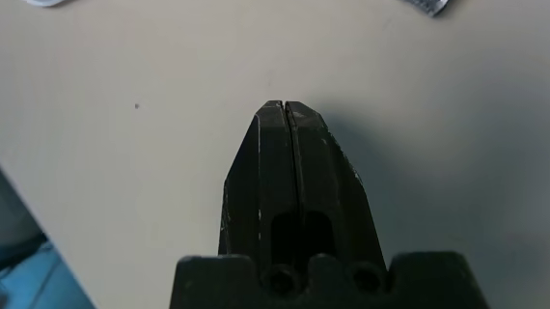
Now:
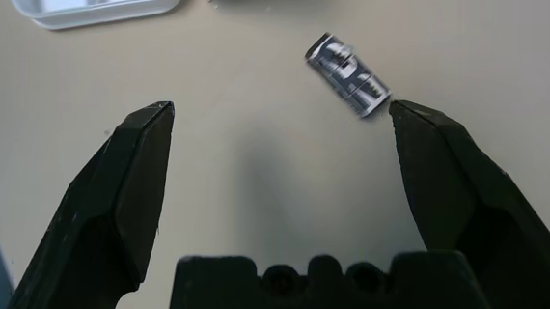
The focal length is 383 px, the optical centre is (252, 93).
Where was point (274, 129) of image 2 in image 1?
[326, 56]
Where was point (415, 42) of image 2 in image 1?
out of view
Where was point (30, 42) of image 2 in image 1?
[30, 24]
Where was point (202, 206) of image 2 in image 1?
hidden
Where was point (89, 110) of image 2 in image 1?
[108, 84]
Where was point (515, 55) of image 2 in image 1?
out of view
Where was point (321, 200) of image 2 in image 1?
[404, 128]
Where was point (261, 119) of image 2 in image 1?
[307, 47]
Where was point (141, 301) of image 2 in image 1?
hidden
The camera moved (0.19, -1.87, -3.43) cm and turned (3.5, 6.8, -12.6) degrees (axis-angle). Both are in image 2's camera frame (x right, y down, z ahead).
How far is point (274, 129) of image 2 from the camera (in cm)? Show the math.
In image 1: (326, 56)
Lens distortion: small
Without the rotation = (326, 56) rotated by (-3.5, -6.8, 12.6) degrees = (283, 92)
Disparity in y = 92 - 129 = -37 px
Pixels from centre = 92 - 93 = -1 px
Depth = (focal length × move down - pixels from centre × move ahead) / disparity = (383 × (-1.87) - (-1) × (-3.43)) / (-37) = (-716.21 - 3.43) / (-37) = -719.64 / (-37) = 19.4 cm
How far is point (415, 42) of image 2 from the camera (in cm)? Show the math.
In image 1: out of view, so can't triangulate
Estimated depth ≈ 19.1 cm
